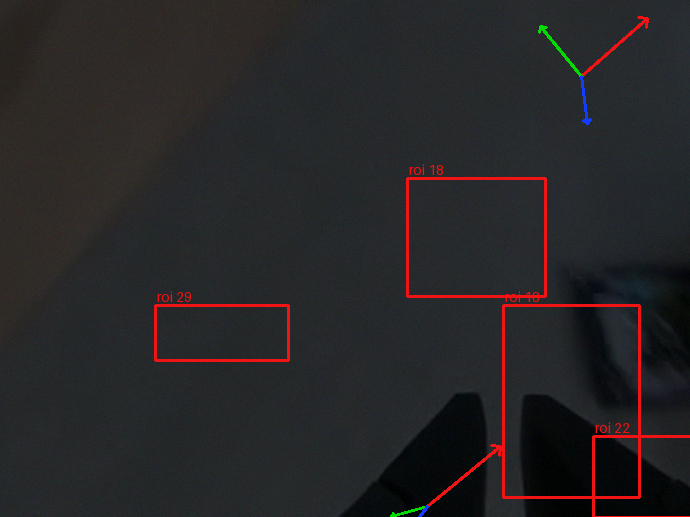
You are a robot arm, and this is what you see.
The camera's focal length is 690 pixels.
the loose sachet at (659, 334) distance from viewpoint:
29 centimetres
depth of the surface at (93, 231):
29 centimetres
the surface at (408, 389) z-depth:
27 centimetres
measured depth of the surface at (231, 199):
30 centimetres
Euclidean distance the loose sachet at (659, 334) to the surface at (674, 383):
2 centimetres
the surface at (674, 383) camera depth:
28 centimetres
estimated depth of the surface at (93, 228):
29 centimetres
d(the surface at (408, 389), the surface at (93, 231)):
14 centimetres
